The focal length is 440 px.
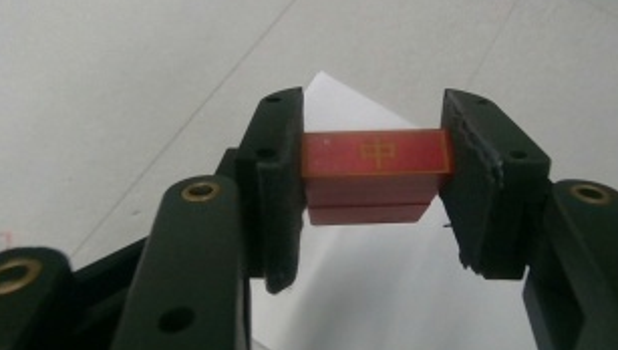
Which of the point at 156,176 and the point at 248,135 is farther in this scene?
the point at 156,176

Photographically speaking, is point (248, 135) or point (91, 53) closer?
point (248, 135)

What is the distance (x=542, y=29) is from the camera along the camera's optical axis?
0.208 metres

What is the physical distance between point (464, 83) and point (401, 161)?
0.112 metres

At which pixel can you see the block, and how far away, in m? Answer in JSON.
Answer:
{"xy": [373, 171], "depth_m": 0.101}

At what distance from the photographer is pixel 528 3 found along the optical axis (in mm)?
213

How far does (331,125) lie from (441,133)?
0.085m

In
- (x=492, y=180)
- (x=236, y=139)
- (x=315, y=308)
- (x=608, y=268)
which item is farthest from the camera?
(x=236, y=139)

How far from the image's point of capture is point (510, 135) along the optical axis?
0.281 ft

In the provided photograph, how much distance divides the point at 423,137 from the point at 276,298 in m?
0.086

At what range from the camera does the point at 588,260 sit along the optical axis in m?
0.060

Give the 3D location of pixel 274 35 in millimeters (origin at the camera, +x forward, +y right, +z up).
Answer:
(202, -16, 65)

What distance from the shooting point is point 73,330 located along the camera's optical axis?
2.58 inches

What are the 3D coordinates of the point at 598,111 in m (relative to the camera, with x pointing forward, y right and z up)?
(0.191, 0.134, 0.029)

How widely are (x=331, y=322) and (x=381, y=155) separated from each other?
0.079m

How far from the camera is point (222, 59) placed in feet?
0.646

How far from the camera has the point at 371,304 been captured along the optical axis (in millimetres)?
159

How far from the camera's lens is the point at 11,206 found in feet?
0.563
